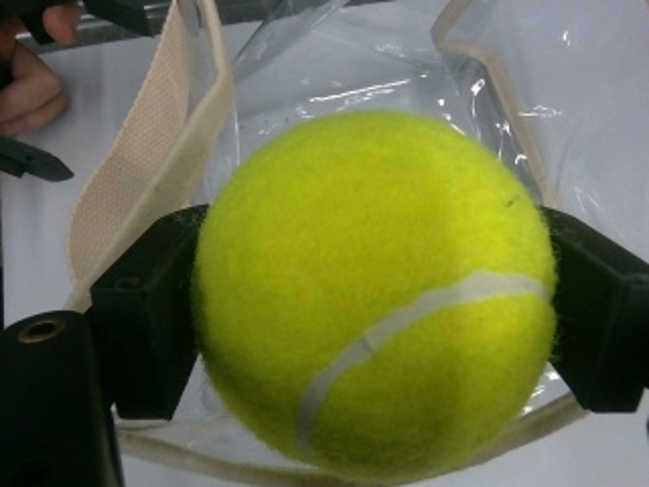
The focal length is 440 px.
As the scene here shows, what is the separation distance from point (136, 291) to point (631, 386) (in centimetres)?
8.4

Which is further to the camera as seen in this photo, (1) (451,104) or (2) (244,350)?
(1) (451,104)

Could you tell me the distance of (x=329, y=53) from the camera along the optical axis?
0.338m

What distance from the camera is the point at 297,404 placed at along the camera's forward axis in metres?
0.068

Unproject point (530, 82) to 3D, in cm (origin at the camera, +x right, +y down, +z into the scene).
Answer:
(15.4, -12.0, 32.6)

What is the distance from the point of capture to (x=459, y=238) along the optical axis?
0.068 meters

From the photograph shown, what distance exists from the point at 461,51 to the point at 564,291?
28.5 cm

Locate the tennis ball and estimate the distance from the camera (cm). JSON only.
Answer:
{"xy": [374, 295], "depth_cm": 6.5}

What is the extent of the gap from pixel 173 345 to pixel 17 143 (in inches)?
7.93

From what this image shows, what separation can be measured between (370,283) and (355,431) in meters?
0.023

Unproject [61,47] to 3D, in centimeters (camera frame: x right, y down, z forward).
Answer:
(-21.2, -15.9, 35.7)

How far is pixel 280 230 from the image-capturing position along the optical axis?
2.79 inches

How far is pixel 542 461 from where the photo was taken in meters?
0.275

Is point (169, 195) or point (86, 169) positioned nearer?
point (169, 195)

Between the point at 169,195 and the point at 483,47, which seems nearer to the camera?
the point at 169,195

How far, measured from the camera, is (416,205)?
0.069m

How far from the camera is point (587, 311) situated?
77 millimetres

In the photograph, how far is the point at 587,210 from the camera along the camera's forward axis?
30.0 cm
